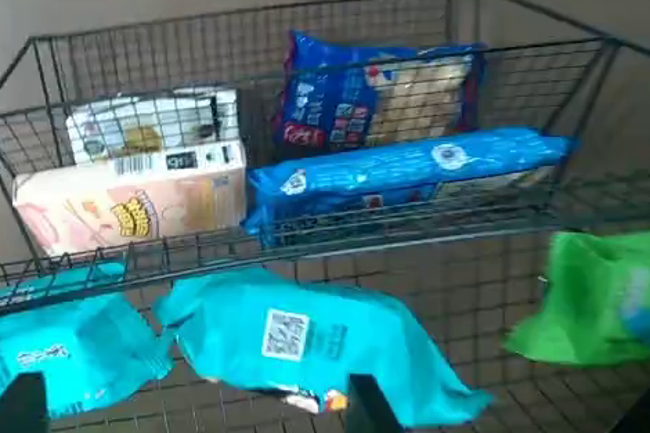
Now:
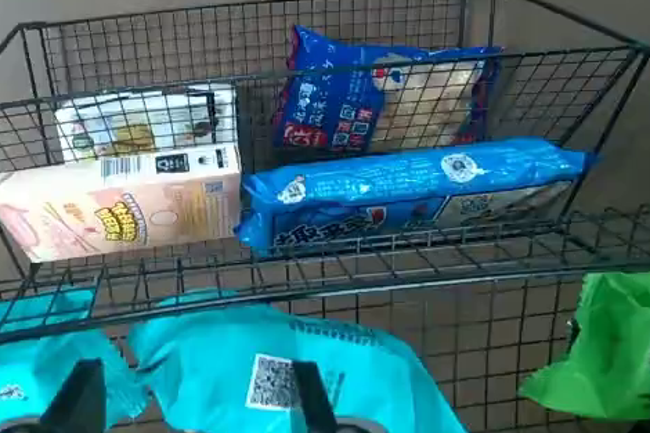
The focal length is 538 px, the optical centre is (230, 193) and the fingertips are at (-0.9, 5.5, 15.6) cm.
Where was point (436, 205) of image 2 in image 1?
[428, 191]
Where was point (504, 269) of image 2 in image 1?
[483, 228]
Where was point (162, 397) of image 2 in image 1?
[190, 348]
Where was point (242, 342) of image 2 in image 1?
[257, 300]
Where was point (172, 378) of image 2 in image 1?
[197, 332]
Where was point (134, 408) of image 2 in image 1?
[161, 370]
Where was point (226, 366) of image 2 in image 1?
[243, 320]
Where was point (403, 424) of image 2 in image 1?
[399, 371]
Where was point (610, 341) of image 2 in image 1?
[580, 293]
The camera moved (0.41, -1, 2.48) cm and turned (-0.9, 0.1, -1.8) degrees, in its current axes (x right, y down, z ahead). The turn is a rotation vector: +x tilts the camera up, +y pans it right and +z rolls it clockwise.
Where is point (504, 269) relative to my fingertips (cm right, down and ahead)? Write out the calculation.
In image 1: (483, 228)
Lens distortion: small
Without the rotation = (483, 228) rotated by (0.9, -0.1, 1.8) degrees = (481, 227)
Disparity in y = 227 − 269 = -42 px
Pixels from centre = 227 − 193 = 34 px
Depth = (focal length × move down − pixels from centre × move ahead) / disparity = (538 × (-1) − 34 × 2.48) / (-42) = (-538 − 84.32) / (-42) = -622.32 / (-42) = 14.8 cm
Right of the camera = (x − centre x) × depth / focal length = (504 − 230) × 14.8 / 538 = 7.5 cm
Down from the camera = (y − centre y) × depth / focal length = (269 − 193) × 14.8 / 538 = 2.1 cm
Offset = (right, down, depth) − fingertips = (7.5, 2.1, 14.8) − (-0.9, 5.5, 15.6) = (8.4, -3.4, -0.8) cm
Would closing now pinch that exact spot? no
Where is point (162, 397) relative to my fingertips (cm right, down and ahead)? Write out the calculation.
In image 1: (190, 348)
Lens distortion: small
Without the rotation = (190, 348) rotated by (0.9, -0.1, 1.8) degrees = (185, 338)
Disparity in y = 338 − 397 = -59 px
Pixels from centre = 338 − 193 = 145 px
Depth = (focal length × move down − pixels from centre × move ahead) / disparity = (538 × (-1) − 145 × 2.48) / (-59) = (-538 − 359.6) / (-59) = -897.6 / (-59) = 15.2 cm
Right of the camera = (x − centre x) × depth / focal length = (162 − 230) × 15.2 / 538 = -1.9 cm
Down from the camera = (y − centre y) × depth / focal length = (397 − 193) × 15.2 / 538 = 5.8 cm
Offset = (right, down, depth) − fingertips = (-1.9, 5.8, 15.2) − (-0.9, 5.5, 15.6) = (-1.0, 0.3, -0.4) cm
Would closing now pinch that exact spot? yes
